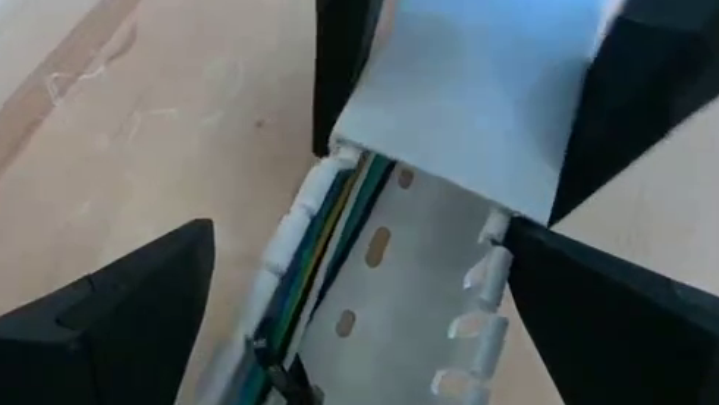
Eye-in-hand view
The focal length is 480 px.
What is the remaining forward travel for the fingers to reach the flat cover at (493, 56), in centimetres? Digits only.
1.8
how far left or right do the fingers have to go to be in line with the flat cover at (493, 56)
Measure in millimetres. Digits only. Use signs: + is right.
34
